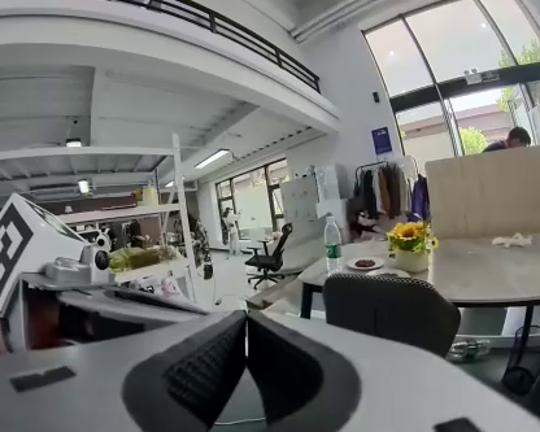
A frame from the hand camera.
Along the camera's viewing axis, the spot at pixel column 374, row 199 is 3.078 meters out.
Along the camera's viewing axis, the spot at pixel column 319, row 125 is 3.294 meters out.
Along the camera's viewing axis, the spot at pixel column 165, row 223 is 1.709 meters out.
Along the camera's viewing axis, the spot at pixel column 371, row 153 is 3.348 meters out.
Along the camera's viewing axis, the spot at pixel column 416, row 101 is 2.852 meters out.
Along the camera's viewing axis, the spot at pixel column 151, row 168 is 1.798 meters out.
